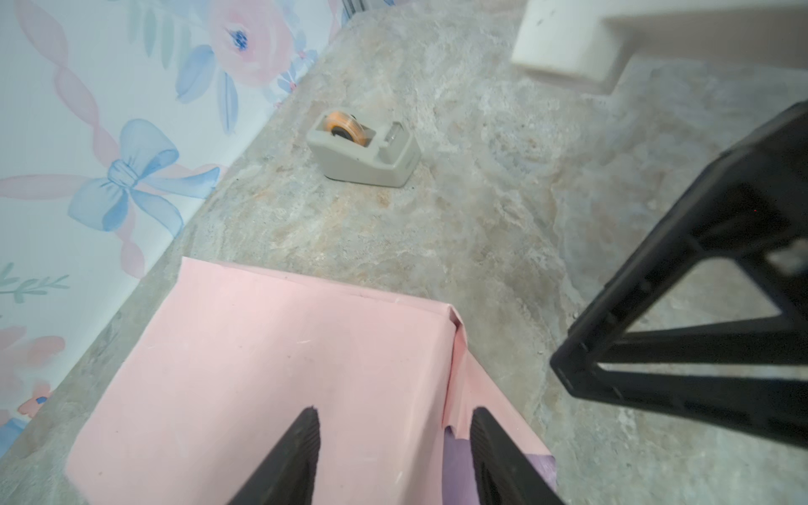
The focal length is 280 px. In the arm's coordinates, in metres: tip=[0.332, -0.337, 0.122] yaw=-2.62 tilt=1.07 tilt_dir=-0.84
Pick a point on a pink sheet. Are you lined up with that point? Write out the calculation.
Pink sheet: at (259, 342)
Where the gripper would land if lowered vertically: (424, 428)
Gap right in the picture ≈ -0.095 m
Gap up in the picture ≈ 0.043 m
Picture right, in the arm's axes = (cos(yaw), sin(yaw)) = (cos(-2.62), sin(-2.62)) = (-0.867, -0.498)
Picture up, in the arm's axes = (-sin(yaw), cos(yaw)) = (0.498, -0.867)
Move = gap right × picture right + gap up × picture up = -0.095 × (-0.867, -0.498) + 0.043 × (0.498, -0.867) = (0.104, 0.010) m
Goal = tip + move = (0.332, -0.337) + (0.104, 0.010) = (0.436, -0.327) m
Length of the move = √(0.104² + 0.010²) = 0.104 m
Lined up (within 0.02 m)? 0.104 ≥ 0.02, so no
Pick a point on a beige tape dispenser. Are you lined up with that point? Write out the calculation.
Beige tape dispenser: at (363, 150)
Where the gripper would land if lowered vertically: (424, 428)
Gap right in the picture ≈ -0.058 m
Gap up in the picture ≈ 0.235 m
Picture right, in the arm's axes = (cos(yaw), sin(yaw)) = (cos(-2.62), sin(-2.62)) = (-0.867, -0.498)
Picture up, in the arm's axes = (-sin(yaw), cos(yaw)) = (0.498, -0.867)
Move = gap right × picture right + gap up × picture up = -0.058 × (-0.867, -0.498) + 0.235 × (0.498, -0.867) = (0.167, -0.175) m
Goal = tip + move = (0.332, -0.337) + (0.167, -0.175) = (0.499, -0.512) m
Length of the move = √(0.167² + (-0.175)²) = 0.242 m
Lined up (within 0.02 m)? 0.242 ≥ 0.02, so no
